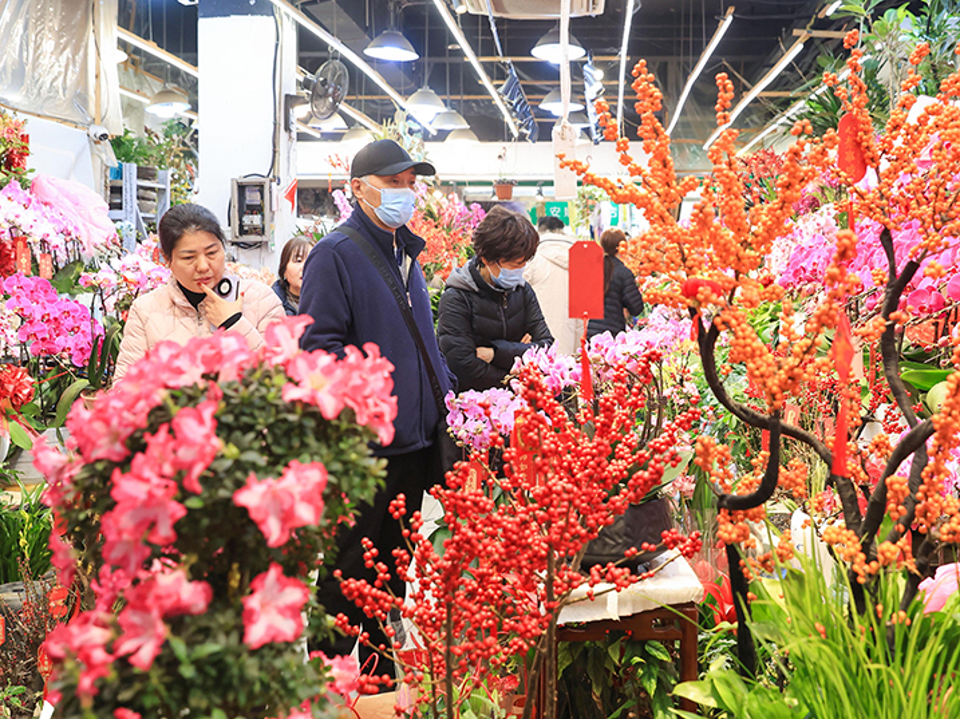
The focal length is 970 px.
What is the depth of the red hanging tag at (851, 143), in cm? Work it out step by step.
Edge pixels: (842, 115), (855, 183)
Physical size ~ 9.5 cm
Size in pixels = sqrt((855 - 842)**2 + (183 - 115)**2) = 69 px
Distance from the camera = focal length * physical size / size in pixels = 970 * 9.5 / 69 = 133.6 cm
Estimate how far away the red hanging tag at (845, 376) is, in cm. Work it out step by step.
Edge pixels: (844, 311), (843, 477)
Physical size ~ 23.5 cm
Size in pixels = sqrt((844 - 843)**2 + (477 - 311)**2) = 166 px
Distance from the camera = focal length * physical size / size in pixels = 970 * 23.5 / 166 = 137.3 cm
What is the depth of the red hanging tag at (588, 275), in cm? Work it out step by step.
Edge pixels: (586, 241), (585, 318)
Physical size ~ 17.5 cm
Size in pixels = sqrt((586 - 585)**2 + (318 - 241)**2) = 77 px
Distance from the camera = focal length * physical size / size in pixels = 970 * 17.5 / 77 = 220.5 cm
